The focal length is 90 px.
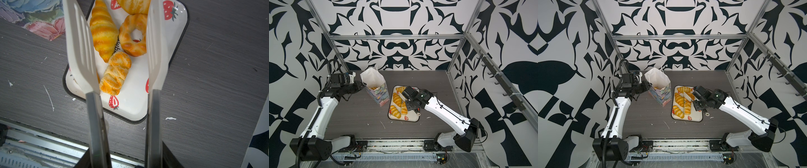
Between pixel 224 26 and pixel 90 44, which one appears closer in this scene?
pixel 90 44

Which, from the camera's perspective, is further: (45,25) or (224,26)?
(224,26)

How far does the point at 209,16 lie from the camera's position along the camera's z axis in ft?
0.931

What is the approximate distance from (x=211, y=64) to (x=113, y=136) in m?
0.372

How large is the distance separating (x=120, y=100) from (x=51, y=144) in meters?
0.253

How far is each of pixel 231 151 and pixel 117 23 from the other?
0.534m

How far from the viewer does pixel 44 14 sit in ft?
0.670

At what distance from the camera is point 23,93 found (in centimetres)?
28.7

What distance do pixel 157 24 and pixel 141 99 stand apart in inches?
9.05

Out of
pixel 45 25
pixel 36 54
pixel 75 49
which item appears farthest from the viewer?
pixel 36 54

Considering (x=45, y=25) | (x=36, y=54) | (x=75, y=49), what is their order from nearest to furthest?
(x=75, y=49), (x=45, y=25), (x=36, y=54)

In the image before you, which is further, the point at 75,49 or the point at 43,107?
the point at 43,107

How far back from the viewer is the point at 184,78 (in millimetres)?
294

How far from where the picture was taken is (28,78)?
284 mm

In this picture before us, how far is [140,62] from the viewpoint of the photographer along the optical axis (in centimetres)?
28.5

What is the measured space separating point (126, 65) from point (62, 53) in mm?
194

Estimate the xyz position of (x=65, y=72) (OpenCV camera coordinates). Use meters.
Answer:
(-0.179, -0.035, 0.269)

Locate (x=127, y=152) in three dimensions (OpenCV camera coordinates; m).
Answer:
(-0.002, 0.204, 0.305)

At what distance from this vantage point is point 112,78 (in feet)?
0.794

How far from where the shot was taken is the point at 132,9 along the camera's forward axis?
0.250 meters

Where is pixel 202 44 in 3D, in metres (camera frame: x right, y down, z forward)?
(0.226, -0.117, 0.288)

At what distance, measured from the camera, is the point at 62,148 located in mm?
298

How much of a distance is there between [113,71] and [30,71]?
0.854 feet
